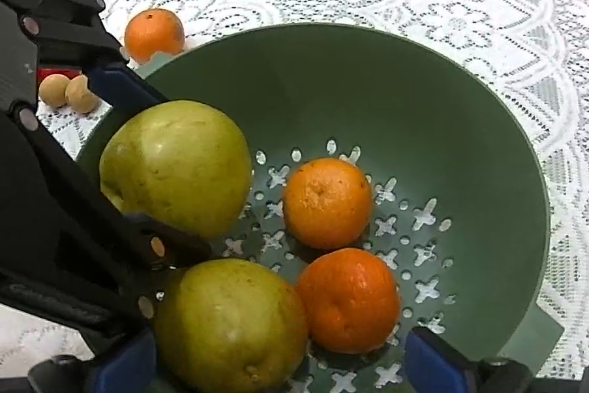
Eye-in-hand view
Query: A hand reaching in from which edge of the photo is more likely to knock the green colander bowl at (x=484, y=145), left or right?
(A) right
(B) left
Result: A
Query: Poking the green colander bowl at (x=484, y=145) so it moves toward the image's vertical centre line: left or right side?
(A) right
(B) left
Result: A
